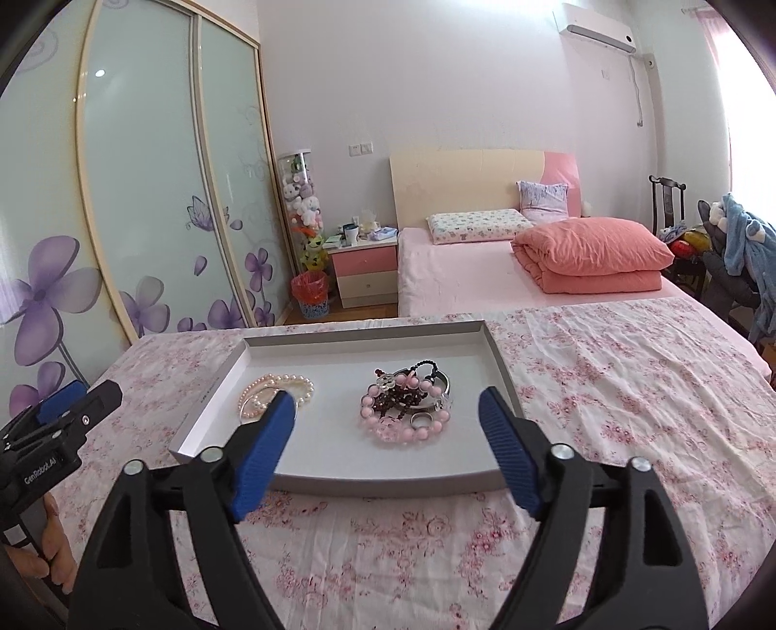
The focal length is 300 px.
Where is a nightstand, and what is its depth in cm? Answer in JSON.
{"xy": [364, 267], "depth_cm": 198.9}
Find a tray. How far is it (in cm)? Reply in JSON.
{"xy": [332, 456], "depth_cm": 24.3}
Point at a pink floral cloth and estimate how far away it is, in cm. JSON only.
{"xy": [618, 381], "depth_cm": 25.4}
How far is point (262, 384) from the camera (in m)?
0.341
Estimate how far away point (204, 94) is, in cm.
105.9
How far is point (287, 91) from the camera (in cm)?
171.2
